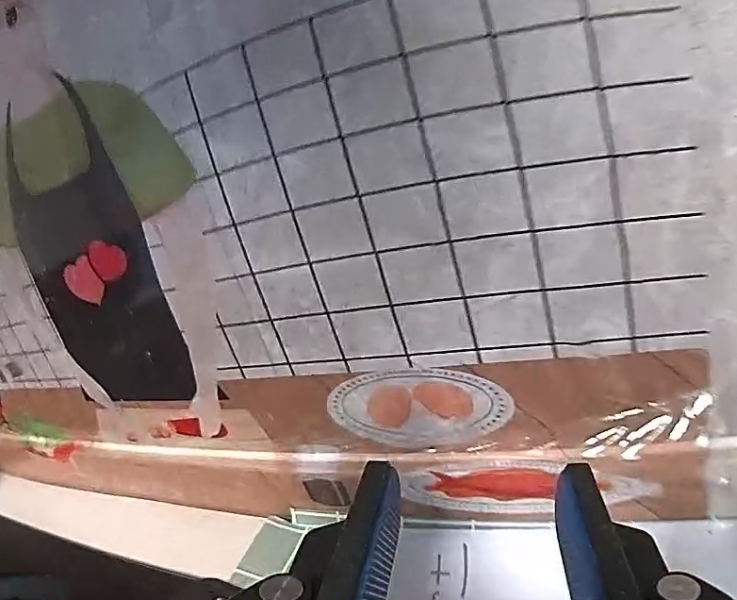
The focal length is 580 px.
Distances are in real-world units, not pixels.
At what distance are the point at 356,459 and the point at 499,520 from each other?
0.324 ft

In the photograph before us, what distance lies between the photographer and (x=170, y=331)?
390 mm

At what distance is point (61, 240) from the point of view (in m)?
0.397

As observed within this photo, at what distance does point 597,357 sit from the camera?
0.275m

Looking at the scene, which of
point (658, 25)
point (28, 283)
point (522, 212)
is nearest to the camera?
point (658, 25)

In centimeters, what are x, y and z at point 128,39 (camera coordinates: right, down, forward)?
(-14.6, -15.1, 29.6)

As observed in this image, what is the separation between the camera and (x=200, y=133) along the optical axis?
0.306m

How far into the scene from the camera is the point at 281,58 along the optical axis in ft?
0.877

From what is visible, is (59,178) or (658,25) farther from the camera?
(59,178)

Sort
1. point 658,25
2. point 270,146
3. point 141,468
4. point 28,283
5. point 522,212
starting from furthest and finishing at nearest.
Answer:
point 141,468 → point 28,283 → point 270,146 → point 522,212 → point 658,25

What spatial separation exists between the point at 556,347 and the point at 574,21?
159mm

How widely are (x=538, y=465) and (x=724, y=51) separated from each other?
0.780 feet

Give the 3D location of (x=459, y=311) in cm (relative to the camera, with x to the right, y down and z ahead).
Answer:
(4.6, 0.6, 29.5)

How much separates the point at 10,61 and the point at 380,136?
0.984 feet

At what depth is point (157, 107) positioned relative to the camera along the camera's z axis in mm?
309

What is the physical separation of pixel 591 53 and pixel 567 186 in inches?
2.40

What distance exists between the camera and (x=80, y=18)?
0.302 metres

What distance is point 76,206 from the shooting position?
1.223 feet

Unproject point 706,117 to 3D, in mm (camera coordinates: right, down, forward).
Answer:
(137, -79, 204)

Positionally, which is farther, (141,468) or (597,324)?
(141,468)

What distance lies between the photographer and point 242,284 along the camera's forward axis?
0.342 metres

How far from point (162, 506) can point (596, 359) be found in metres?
0.399

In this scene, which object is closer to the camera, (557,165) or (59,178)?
(557,165)
